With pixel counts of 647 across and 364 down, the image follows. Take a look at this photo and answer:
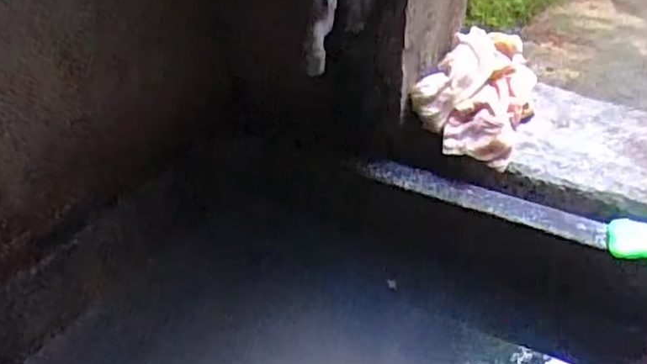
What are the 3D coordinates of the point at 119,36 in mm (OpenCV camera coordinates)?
(-182, -132, 627)

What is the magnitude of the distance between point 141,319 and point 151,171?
0.135 meters

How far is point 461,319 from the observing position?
26.06 inches

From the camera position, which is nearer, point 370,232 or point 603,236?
point 603,236

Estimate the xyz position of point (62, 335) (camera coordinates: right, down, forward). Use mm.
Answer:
(-211, 126, 584)

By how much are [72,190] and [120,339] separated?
136 millimetres

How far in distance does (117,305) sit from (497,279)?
0.347 meters

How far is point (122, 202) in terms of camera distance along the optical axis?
636 mm

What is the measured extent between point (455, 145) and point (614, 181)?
6.31 inches

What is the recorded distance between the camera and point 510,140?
0.669 m

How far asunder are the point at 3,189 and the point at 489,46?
49.4 cm

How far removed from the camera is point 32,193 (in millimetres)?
578

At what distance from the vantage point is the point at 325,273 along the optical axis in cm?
66.5

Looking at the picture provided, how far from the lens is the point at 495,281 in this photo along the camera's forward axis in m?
0.633

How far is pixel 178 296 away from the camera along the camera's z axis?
652mm

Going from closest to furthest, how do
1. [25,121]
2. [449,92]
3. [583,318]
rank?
[25,121] → [583,318] → [449,92]

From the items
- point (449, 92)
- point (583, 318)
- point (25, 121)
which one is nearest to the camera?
point (25, 121)

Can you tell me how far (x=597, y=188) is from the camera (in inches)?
24.69

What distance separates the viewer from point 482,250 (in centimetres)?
62.8

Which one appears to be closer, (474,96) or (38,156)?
(38,156)

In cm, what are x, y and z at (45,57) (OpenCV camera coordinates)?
(-22.2, -10.1, 56.7)

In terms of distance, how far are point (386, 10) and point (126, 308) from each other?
1.164 feet

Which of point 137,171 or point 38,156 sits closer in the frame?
point 38,156
